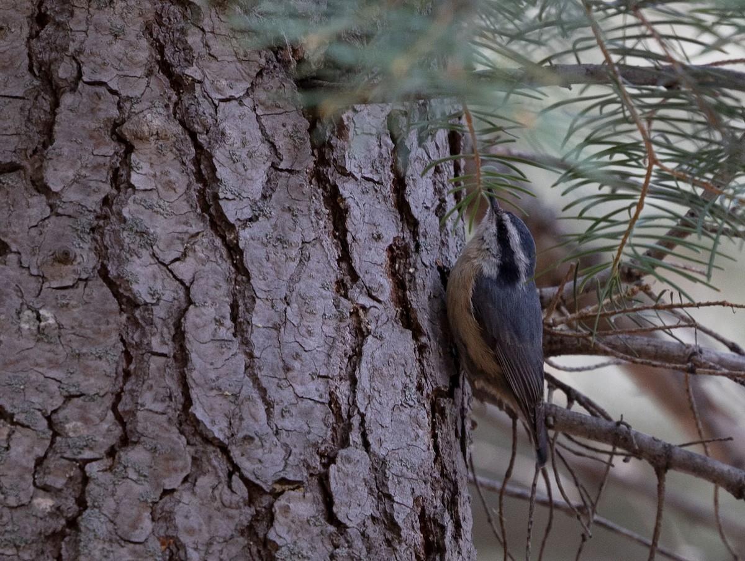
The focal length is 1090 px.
What distance is pixel (x=42, y=189) from the camera at in cm? 33.0 cm
Camera distance of pixel (x=241, y=86) in cm? 35.0 cm
Need the closer of pixel (x=189, y=424) and the red-breasted nuthatch to the camera. Pixel (x=189, y=424)
Tell me how far into the scene pixel (x=229, y=430) sits, measured from the camera. [cm] 32.8 cm
What's the straight distance from the red-breasted nuthatch at (x=500, y=317) over to pixel (x=189, y=424) in cm? 16.4 cm
